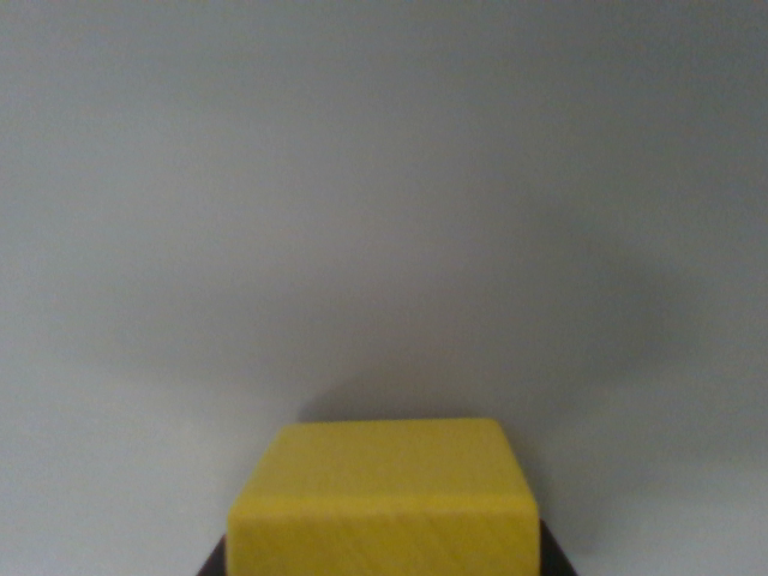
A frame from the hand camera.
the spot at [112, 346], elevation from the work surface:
0.0 cm.
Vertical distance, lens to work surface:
14.2 cm.
